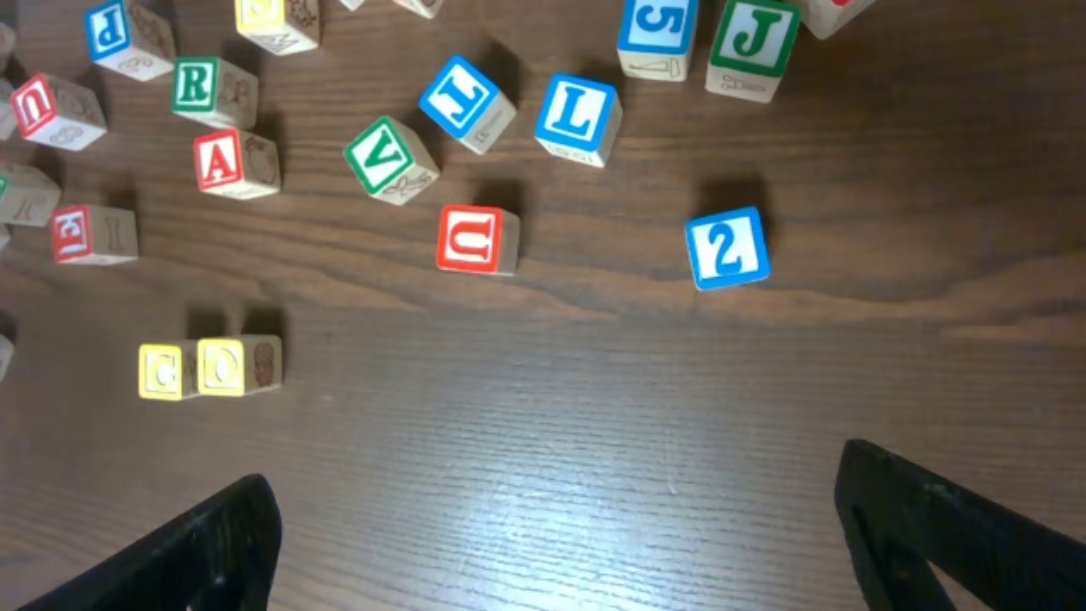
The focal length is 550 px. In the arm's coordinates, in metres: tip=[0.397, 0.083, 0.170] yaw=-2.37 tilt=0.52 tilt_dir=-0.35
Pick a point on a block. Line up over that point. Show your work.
Block: at (465, 104)
Where the gripper would land: (628, 389)
Gap right in the picture ≈ -0.070 m
Gap up in the picture ≈ 0.133 m
Picture right, in the arm's axes = (cos(yaw), sin(yaw)) = (cos(-2.37), sin(-2.37)) = (-0.717, -0.697)
Picture up, in the arm's axes = (-sin(yaw), cos(yaw)) = (0.697, -0.717)
Move = gap right × picture right + gap up × picture up = -0.070 × (-0.717, -0.697) + 0.133 × (0.697, -0.717) = (0.143, -0.047) m
Target = tip + move = (0.397, 0.083) + (0.143, -0.047) = (0.540, 0.036) m
Distance to move = √(0.143² + (-0.047)²) = 0.151 m
Already lined up (within 0.02 m)? 0.151 ≥ 0.02, so no
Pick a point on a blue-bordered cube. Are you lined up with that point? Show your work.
Blue-bordered cube: at (725, 236)
Where the gripper would land: (628, 389)
Gap right in the picture ≈ 0.044 m
Gap up in the picture ≈ 0.068 m
Picture right, in the arm's axes = (cos(yaw), sin(yaw)) = (cos(-2.37), sin(-2.37)) = (-0.717, -0.697)
Picture up, in the arm's axes = (-sin(yaw), cos(yaw)) = (0.697, -0.717)
Move = gap right × picture right + gap up × picture up = 0.044 × (-0.717, -0.697) + 0.068 × (0.697, -0.717) = (0.016, -0.079) m
Target = tip + move = (0.397, 0.083) + (0.016, -0.079) = (0.413, 0.004) m
Distance to move = √(0.016² + (-0.079)²) = 0.081 m
Lined up (within 0.02 m)? 0.081 ≥ 0.02, so no
